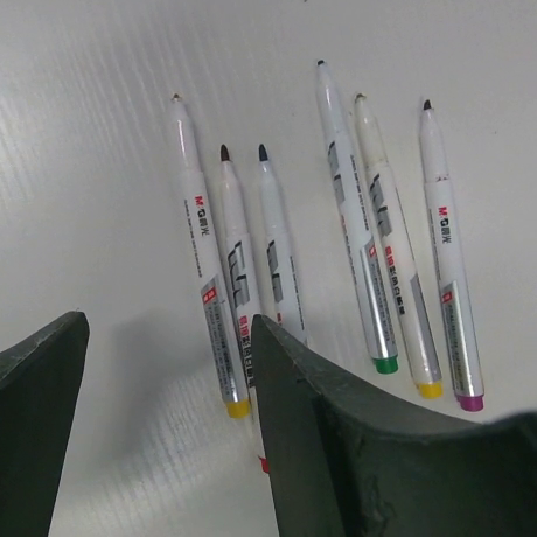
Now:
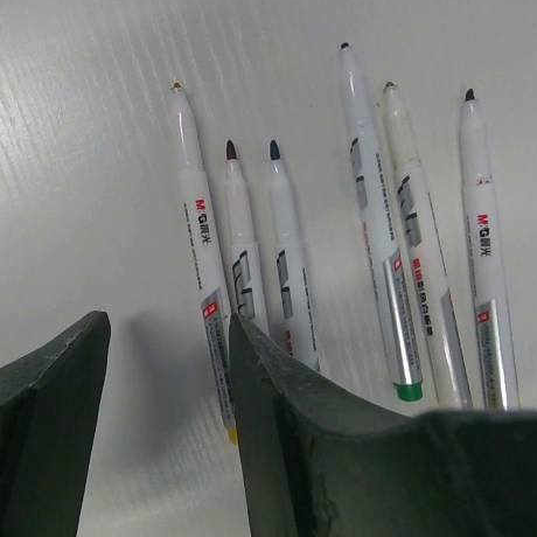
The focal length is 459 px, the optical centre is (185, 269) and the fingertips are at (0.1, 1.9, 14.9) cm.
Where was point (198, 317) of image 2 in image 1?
[198, 302]
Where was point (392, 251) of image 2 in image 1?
[367, 240]
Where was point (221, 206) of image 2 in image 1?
[216, 202]
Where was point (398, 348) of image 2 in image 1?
[375, 326]
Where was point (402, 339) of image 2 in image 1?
[378, 317]
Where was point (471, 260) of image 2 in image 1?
[434, 247]
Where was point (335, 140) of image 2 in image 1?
[314, 144]
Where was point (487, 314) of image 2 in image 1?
[450, 294]
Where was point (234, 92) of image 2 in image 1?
[226, 103]
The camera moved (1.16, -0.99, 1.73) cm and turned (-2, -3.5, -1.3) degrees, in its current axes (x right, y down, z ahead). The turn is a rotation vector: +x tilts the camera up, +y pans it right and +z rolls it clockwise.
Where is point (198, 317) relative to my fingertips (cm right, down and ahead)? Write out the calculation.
Match in image 1: (198, 302)
Lens distortion: small
Corrected for the turn = (198, 302) rotated by (2, 3.5, 1.3) degrees = (226, 287)
Disparity in y = 287 - 317 = -30 px
Pixels from centre = 287 - 269 = 18 px
Depth = (focal length × move down - pixels from centre × move ahead) / disparity = (459 × (-0.99) - 18 × 1.73) / (-30) = (-454.41 - 31.14) / (-30) = -485.55 / (-30) = 16.2 cm
Right of the camera = (x - centre x) × depth / focal length = (198 - 185) × 16.2 / 459 = 0.5 cm
Down from the camera = (y - centre y) × depth / focal length = (317 - 269) × 16.2 / 459 = 1.7 cm
From the fingertips = (right, down, depth) - fingertips = (0.5, 1.7, 16.2) - (0.1, 1.9, 14.9) = (0.4, -0.2, 1.3) cm
Would the fingertips close on that exact spot? maybe
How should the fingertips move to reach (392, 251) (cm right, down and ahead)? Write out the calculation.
Match in image 1: (367, 240)
Lens distortion: small
Corrected for the turn = (367, 240) rotated by (2, 3.5, 1.3) degrees = (402, 227)
Disparity in y = 227 - 251 = -24 px
Pixels from centre = 227 - 269 = -42 px
Depth = (focal length × move down - pixels from centre × move ahead) / disparity = (459 × (-0.99) - (-42) × 1.73) / (-24) = (-454.41 - (-72.66)) / (-24) = -381.75 / (-24) = 15.9 cm
Right of the camera = (x - centre x) × depth / focal length = (392 - 185) × 15.9 / 459 = 7.2 cm
Down from the camera = (y - centre y) × depth / focal length = (251 - 269) × 15.9 / 459 = -0.6 cm
From the fingertips = (right, down, depth) - fingertips = (7.2, -0.6, 15.9) - (0.1, 1.9, 14.9) = (7.1, -2.5, 1.0) cm
Would the fingertips close on that exact spot? no
